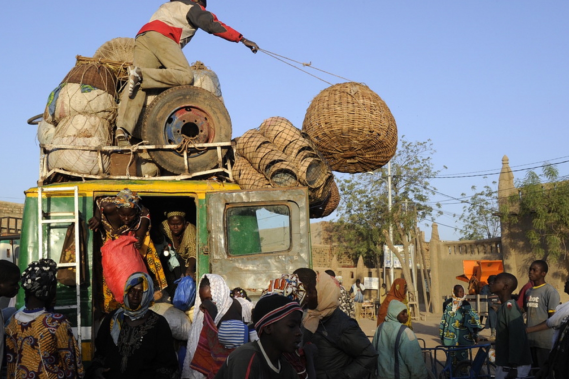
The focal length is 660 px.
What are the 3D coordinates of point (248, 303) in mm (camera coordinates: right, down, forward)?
(-307, 966, 5625)

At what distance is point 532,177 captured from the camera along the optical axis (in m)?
25.9

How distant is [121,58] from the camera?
8702 mm

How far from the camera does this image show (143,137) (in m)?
7.43

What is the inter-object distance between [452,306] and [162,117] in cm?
573

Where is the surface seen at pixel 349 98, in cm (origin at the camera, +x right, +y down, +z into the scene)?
(75, -105, 769)

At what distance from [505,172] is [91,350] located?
2501 centimetres

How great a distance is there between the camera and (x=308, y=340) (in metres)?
4.89

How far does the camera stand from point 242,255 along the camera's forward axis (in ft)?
22.3

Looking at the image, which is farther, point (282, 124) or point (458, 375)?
point (458, 375)

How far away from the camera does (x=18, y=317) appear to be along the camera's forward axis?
4526 mm

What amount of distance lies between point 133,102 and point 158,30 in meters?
0.95

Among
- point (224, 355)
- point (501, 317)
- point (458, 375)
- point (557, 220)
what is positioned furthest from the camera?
point (557, 220)

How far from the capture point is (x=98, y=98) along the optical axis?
7.70 meters

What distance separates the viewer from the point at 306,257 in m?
6.80

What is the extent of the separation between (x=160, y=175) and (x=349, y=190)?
87.9 feet

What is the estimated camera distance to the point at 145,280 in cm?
485

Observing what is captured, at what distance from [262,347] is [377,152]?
5.04 m

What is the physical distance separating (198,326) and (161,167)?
2.30 meters

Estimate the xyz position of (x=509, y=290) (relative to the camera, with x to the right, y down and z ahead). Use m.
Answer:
(2.33, 1.04, 6.90)

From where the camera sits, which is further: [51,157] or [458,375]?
[458,375]

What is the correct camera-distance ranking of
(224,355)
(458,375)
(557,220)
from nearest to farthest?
(224,355)
(458,375)
(557,220)
